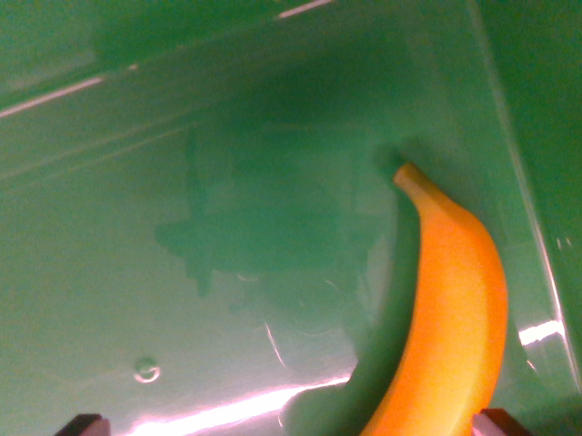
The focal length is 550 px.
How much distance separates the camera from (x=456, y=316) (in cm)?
20.3

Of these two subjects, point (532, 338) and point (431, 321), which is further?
point (532, 338)

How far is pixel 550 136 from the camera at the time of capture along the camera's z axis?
0.209m

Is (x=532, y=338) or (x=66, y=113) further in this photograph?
(x=532, y=338)

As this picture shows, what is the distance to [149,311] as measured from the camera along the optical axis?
229 millimetres

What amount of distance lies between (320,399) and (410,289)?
0.061m

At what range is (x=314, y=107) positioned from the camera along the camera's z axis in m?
0.220

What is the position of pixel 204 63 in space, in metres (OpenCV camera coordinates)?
(-0.035, -0.062, 0.215)

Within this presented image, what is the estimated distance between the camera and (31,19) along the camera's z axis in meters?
0.207

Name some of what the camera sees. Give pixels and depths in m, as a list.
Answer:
- banana (451,309): 0.204 m

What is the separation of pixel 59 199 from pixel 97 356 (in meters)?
0.066

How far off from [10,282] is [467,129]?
19.3 cm

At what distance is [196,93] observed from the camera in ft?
0.710

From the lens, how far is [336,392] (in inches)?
9.42

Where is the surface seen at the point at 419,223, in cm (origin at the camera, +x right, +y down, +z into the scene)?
(5.2, 0.0, 23.0)

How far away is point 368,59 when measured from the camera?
0.718 feet

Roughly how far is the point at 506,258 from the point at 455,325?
0.052 metres
